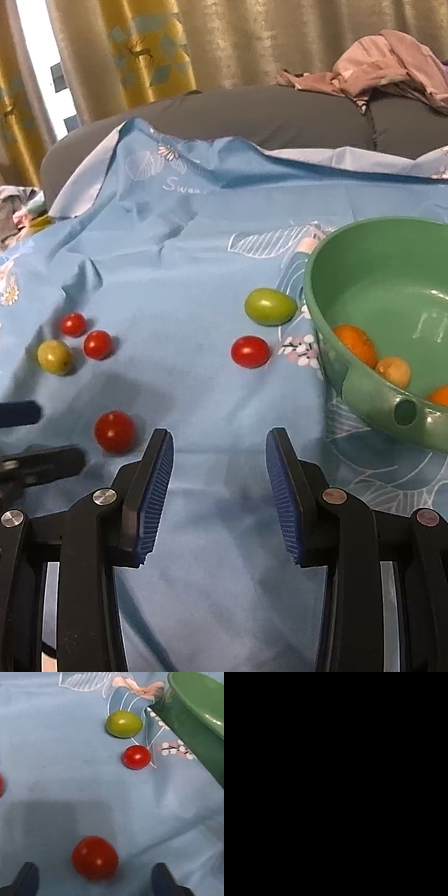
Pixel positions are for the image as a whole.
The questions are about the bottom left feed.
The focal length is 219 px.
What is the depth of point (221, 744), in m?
0.186
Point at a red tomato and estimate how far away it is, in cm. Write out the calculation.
Pixel: (136, 757)
Opposite edges: (136, 744), (136, 770)
Apparent size = 770 - 744 = 26 px
Actual size ~ 2.7 cm
Depth = focal length * actual size / apparent size = 219 * 2.7 / 26 = 22.7 cm
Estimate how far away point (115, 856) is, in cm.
14.9
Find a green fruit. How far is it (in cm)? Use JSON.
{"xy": [123, 723], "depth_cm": 23.2}
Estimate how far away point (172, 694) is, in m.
0.214
